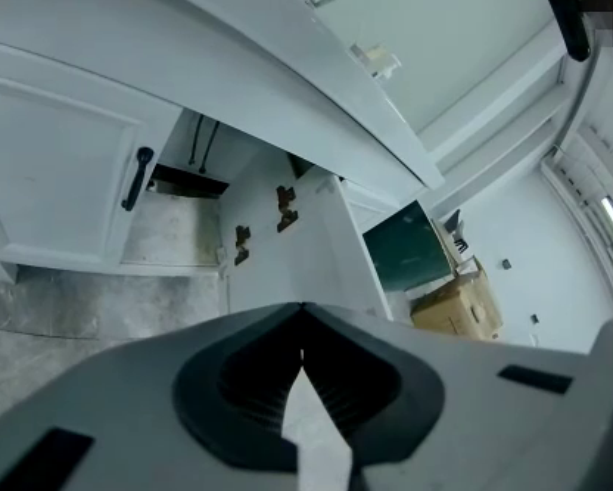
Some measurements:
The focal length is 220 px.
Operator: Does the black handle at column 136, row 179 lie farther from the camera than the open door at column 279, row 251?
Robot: No.
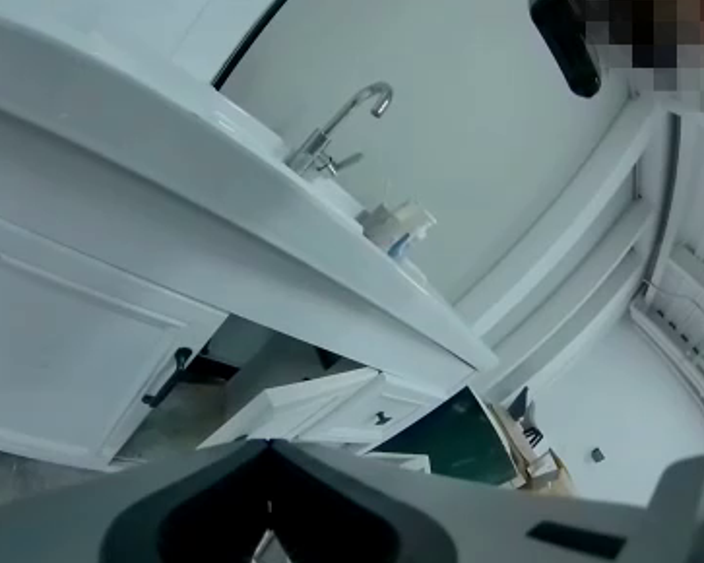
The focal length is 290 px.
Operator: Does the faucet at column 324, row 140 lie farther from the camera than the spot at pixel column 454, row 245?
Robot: No.
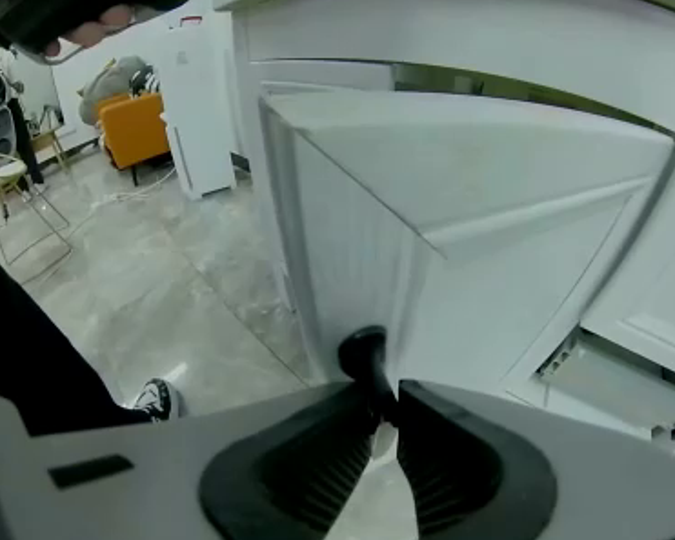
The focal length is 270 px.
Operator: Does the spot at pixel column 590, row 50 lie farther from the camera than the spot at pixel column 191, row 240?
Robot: No.
